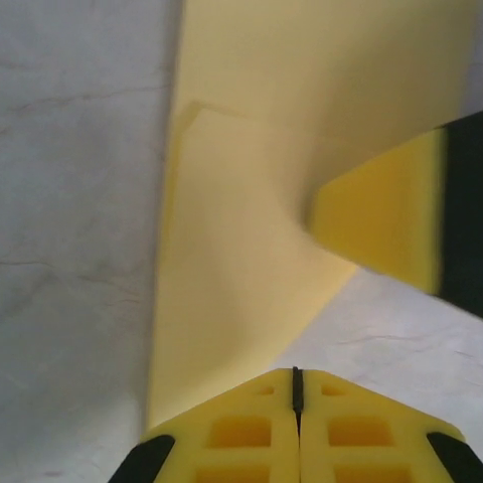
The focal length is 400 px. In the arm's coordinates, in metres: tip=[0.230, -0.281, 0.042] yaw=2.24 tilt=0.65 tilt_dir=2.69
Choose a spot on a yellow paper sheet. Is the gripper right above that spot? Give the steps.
Yellow paper sheet: pixel (295, 91)
Spot straight below the gripper: (249, 353)
Error right in the image ~ 0.015 m
Error up in the image ~ 0.072 m
Image right, in the arm's axes = (cos(yaw), sin(yaw)) = (cos(2.24), sin(2.24)) = (-0.620, 0.784)
Image up, in the arm's axes = (-sin(yaw), cos(yaw)) = (-0.784, -0.620)
Move = error right * image right + error up * image up = 0.015 * (-0.620, 0.784) + 0.072 * (-0.784, -0.620) = (-0.066, -0.033) m
New position = tip + move = (0.230, -0.281) + (-0.066, -0.033) = (0.164, -0.314) m
Length of the move = sqrt((-0.066)**2 + (-0.033)**2) = 0.074 m
Lined up (within 0.02 m)? 0.074 >= 0.02, so no
